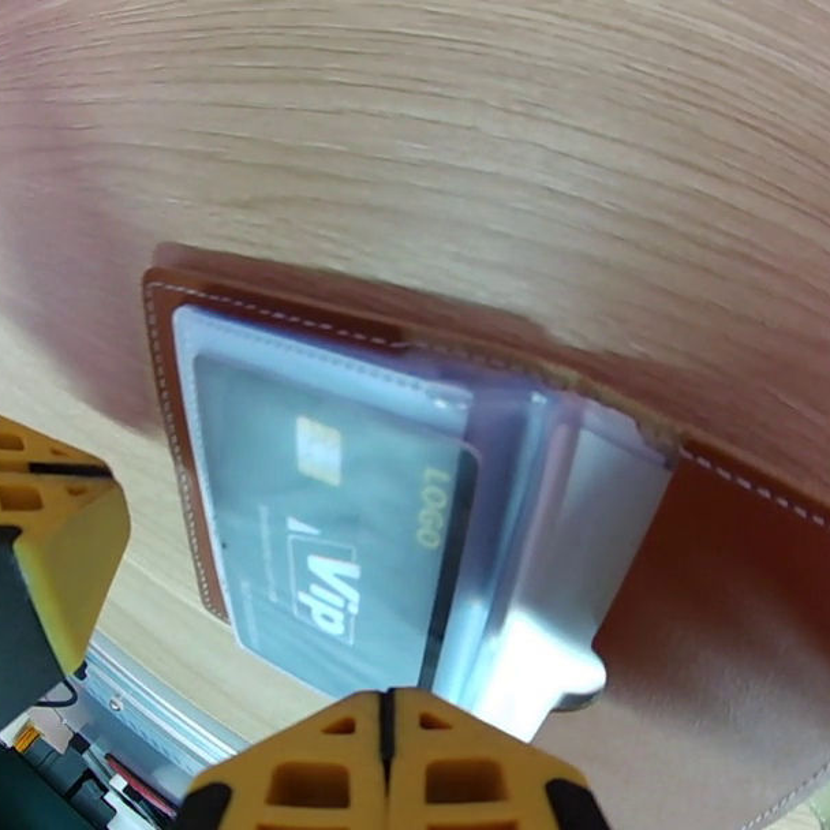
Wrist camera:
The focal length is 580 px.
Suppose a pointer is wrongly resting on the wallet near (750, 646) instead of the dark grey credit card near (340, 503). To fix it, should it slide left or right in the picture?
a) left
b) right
a
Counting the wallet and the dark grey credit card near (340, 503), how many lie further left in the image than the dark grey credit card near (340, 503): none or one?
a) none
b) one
a
